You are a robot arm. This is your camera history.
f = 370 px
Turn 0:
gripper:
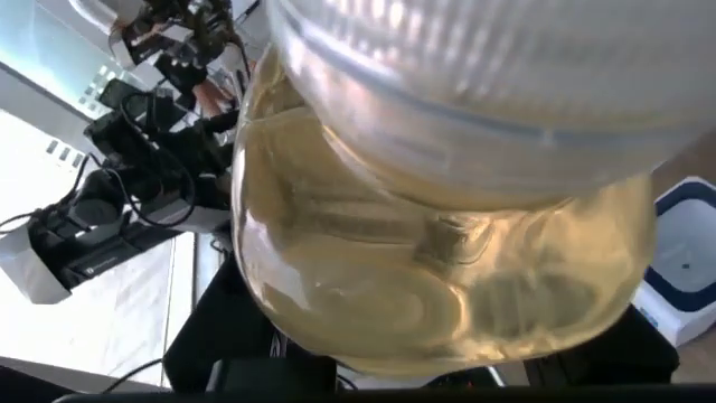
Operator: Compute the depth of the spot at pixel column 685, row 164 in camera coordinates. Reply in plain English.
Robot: Estimated at 38.7 cm.
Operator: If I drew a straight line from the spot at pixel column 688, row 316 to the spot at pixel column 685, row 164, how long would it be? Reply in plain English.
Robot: The distance is about 19.1 cm.
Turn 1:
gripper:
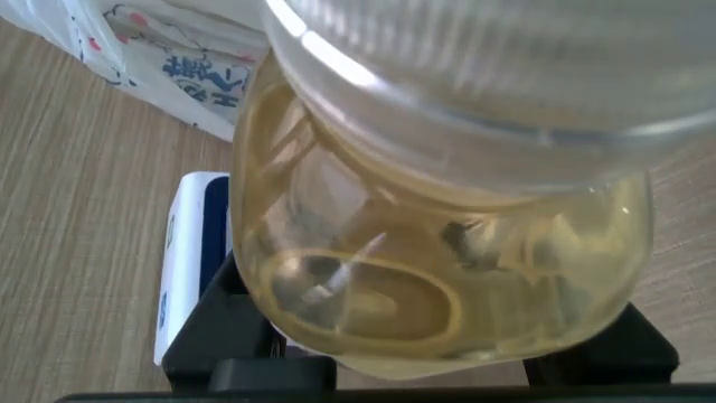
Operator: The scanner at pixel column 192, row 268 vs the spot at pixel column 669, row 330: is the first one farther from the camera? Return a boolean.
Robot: False
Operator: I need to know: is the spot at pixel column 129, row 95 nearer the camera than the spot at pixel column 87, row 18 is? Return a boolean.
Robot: False
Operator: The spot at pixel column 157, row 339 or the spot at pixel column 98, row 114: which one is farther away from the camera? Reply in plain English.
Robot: Looks like the spot at pixel column 98, row 114.
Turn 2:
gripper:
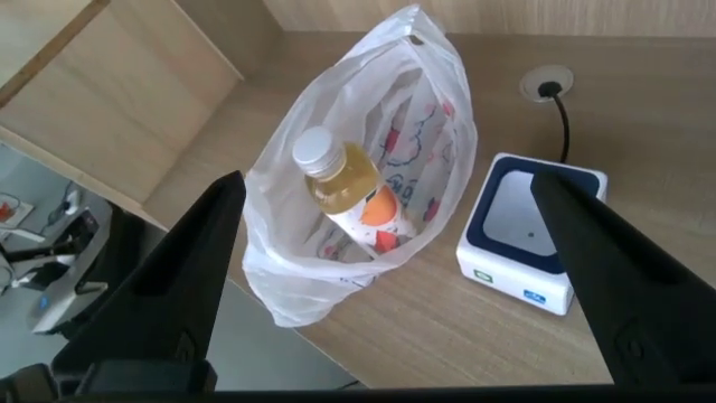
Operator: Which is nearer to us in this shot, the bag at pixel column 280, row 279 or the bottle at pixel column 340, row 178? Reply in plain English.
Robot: Looks like the bottle.
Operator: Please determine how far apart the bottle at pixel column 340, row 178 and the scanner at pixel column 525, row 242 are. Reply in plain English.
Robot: approx 16.0 cm
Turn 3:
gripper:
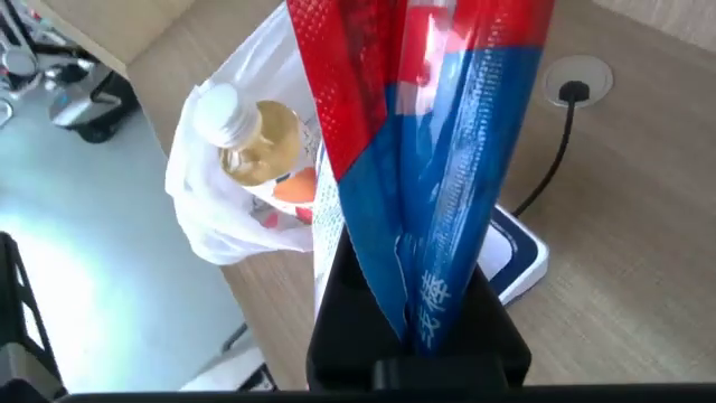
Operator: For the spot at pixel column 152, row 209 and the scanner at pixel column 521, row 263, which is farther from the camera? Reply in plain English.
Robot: The spot at pixel column 152, row 209.
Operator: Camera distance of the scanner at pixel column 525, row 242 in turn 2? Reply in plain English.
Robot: About 29.9 cm from the camera.
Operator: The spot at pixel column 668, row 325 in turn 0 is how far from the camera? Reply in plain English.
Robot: Looks like 28.5 cm.
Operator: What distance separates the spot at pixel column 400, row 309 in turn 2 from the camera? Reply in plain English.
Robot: 37.9 cm from the camera.
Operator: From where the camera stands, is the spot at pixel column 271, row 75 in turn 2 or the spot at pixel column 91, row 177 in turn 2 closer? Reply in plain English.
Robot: The spot at pixel column 91, row 177 in turn 2 is closer.
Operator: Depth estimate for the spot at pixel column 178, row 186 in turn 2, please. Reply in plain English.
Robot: About 67.2 cm from the camera.
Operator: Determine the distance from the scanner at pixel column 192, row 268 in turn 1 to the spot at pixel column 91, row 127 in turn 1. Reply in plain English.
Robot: About 14.6 cm.
